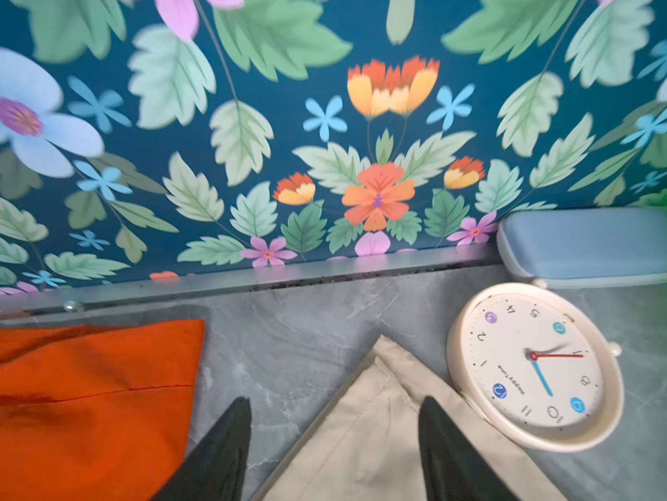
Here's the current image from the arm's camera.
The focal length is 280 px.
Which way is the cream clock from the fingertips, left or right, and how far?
Right: 0.167 m.
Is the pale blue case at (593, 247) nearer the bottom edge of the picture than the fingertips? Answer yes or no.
No.
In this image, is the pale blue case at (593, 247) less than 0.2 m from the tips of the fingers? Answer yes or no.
No.
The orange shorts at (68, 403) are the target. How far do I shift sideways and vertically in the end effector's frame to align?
Left: 0.221 m; down: 0.122 m.
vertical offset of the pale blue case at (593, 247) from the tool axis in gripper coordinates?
Down: 0.032 m.
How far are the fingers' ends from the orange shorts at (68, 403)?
0.271 m.
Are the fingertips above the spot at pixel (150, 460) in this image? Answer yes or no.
Yes.
